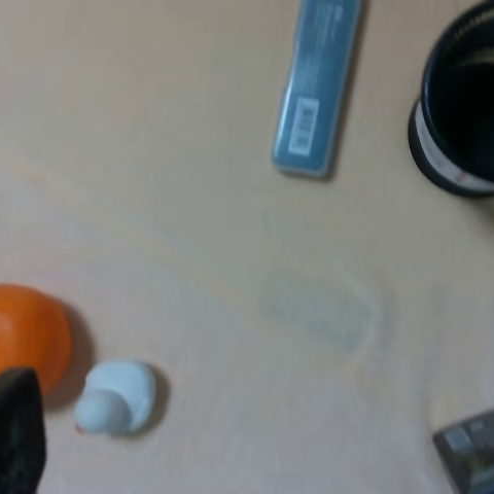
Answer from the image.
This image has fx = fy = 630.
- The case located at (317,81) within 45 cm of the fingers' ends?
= yes
